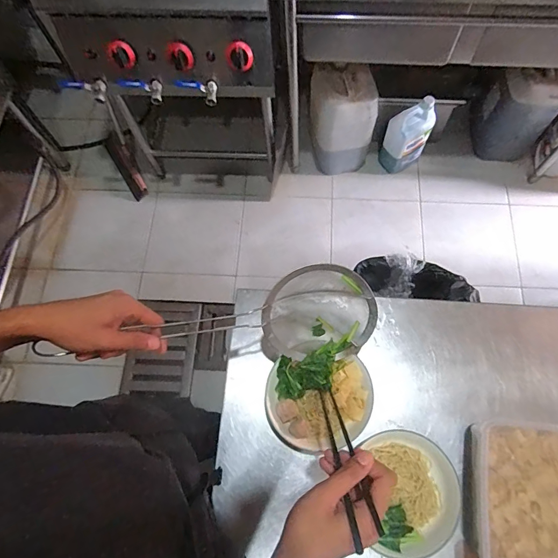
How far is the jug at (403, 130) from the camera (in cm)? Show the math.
Endpoints: (428, 95), (391, 173)
Actual size ~ 37.4 cm
Size in pixels = sqrt((428 - 391)**2 + (173 - 95)**2) = 86 px
Focal length ~ 380 px
Depth = focal length * actual size / size in pixels = 380 * 37.4 / 86 = 165.3 cm
